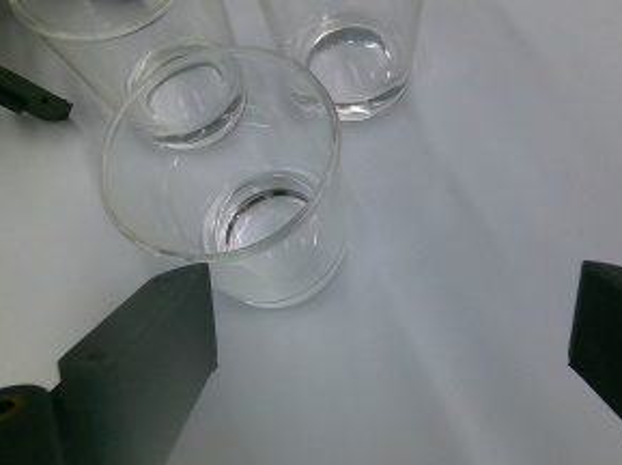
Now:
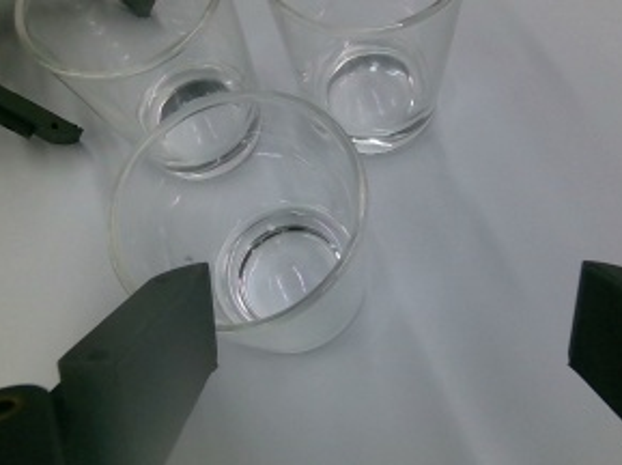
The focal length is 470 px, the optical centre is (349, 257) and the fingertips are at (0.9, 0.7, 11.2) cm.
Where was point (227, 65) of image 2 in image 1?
[211, 42]
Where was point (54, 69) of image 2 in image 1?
[41, 31]
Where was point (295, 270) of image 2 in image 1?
[279, 229]
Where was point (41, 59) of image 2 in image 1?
[29, 22]
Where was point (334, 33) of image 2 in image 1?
[313, 3]
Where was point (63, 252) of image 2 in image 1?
[57, 225]
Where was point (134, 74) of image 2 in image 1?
[115, 37]
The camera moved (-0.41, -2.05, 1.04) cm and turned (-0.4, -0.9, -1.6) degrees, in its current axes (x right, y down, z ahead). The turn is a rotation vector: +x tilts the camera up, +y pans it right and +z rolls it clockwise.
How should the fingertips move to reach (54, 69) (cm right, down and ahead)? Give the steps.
Same point in image 1: (41, 31)
Lens distortion: small
Without the rotation = (41, 31) rotated by (0.4, 0.9, 1.6) degrees = (57, 21)
Parallax in y = 21 - 69 = -48 px
Pixels from centre = 21 - 257 = -236 px
Depth = (focal length * move down - pixels from centre * move ahead) / parallax = (470 * (-2.05) - (-236) * 1.04) / (-48) = (-963.5 - (-245.44)) / (-48) = -718.06 / (-48) = 15.0 cm
Right of the camera = (x - centre x) * depth / focal length = (54 - 349) * 15.0 / 470 = -9.4 cm
Down from the camera = (y - centre y) * depth / focal length = (69 - 257) * 15.0 / 470 = -6.0 cm
Offset = (right, down, depth) - fingertips = (-9.4, -6.0, 15.0) - (0.9, 0.7, 11.2) = (-10.3, -6.7, 3.8) cm
Between the fingers? no
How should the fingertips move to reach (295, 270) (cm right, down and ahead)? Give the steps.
Same point in image 1: (279, 229)
Lens distortion: small
Without the rotation = (279, 229) rotated by (0.4, 0.9, 1.6) degrees = (287, 224)
Parallax in y = 224 - 270 = -46 px
Pixels from centre = 224 - 257 = -33 px
Depth = (focal length * move down - pixels from centre * move ahead) / parallax = (470 * (-2.05) - (-33) * 1.04) / (-46) = (-963.5 - (-34.32)) / (-46) = -929.18 / (-46) = 20.2 cm
Right of the camera = (x - centre x) * depth / focal length = (295 - 349) * 20.2 / 470 = -2.3 cm
Down from the camera = (y - centre y) * depth / focal length = (270 - 257) * 20.2 / 470 = 0.6 cm
Offset = (right, down, depth) - fingertips = (-2.3, 0.6, 20.2) - (0.9, 0.7, 11.2) = (-3.2, -0.1, 9.0) cm
Between the fingers? no
